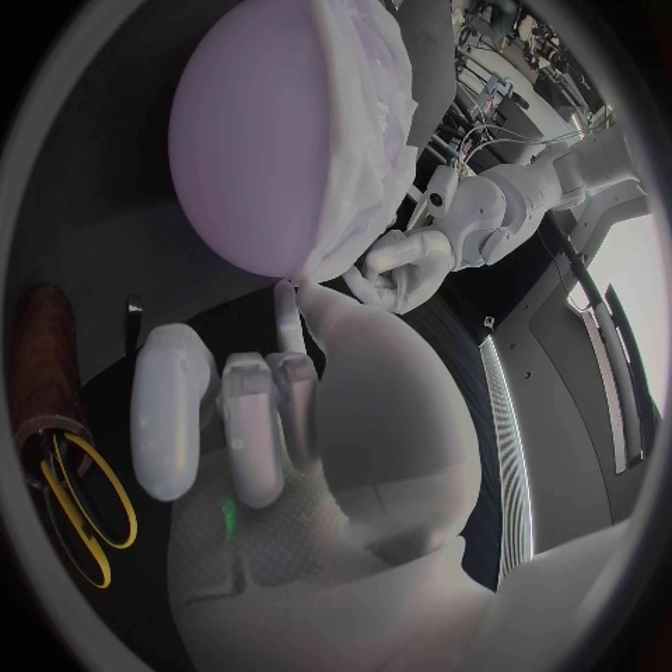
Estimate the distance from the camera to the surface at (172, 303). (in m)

Its depth is about 0.185 m.

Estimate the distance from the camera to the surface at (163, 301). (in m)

Its depth is about 0.171 m.

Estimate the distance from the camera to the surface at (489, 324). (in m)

Its depth is about 2.056 m.

